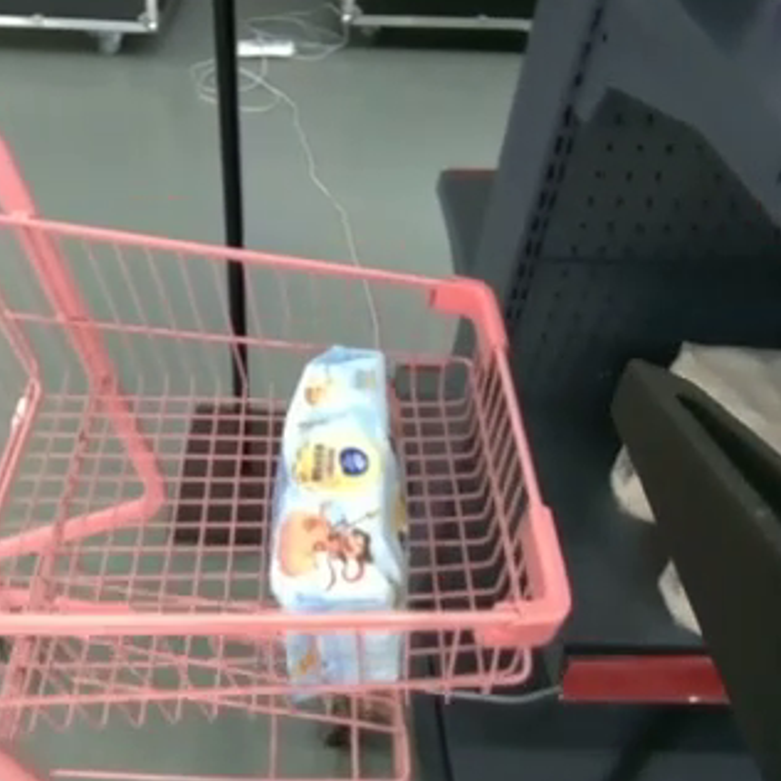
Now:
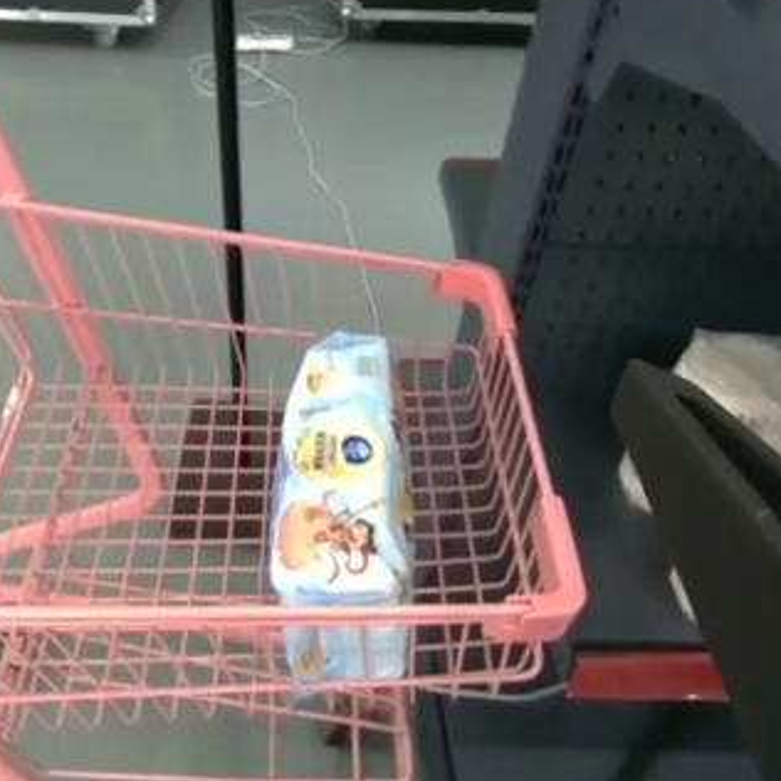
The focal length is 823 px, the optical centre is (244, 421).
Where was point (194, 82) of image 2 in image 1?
[196, 89]
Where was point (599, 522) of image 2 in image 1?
[588, 531]
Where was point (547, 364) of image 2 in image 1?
[541, 374]
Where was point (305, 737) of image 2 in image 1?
[305, 738]
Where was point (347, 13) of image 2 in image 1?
[348, 19]
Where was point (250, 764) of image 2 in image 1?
[252, 765]
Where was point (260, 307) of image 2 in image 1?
[261, 319]
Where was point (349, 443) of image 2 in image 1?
[346, 455]
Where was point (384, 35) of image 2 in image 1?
[384, 41]
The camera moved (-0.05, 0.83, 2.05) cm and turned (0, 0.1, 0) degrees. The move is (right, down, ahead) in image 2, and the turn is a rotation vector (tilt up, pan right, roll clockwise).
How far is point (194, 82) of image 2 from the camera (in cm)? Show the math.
Match in image 1: (196, 89)
Lens distortion: small
With the camera's turn undone = (196, 89) rotated by (0, -0.1, 0) degrees = (195, 89)
Shift in y = 89 − 82 = 7 px, too small to triangulate
Depth by eye ≈ 227.7 cm
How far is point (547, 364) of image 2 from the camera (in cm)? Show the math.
Match in image 1: (541, 374)
Lens distortion: small
With the camera's turn undone = (541, 374) rotated by (0, -0.1, 0) degrees = (539, 374)
Shift in y = 374 − 364 = 10 px
Pixels from centre = 374 − 421 = -47 px
Depth = (focal length × move down − pixels from centre × move ahead) ÷ shift = (823 × 0.83 − (-47) × 2.05) ÷ 10 = (683.09 − (-96.35)) ÷ 10 = 779.44 ÷ 10 = 77.9 cm
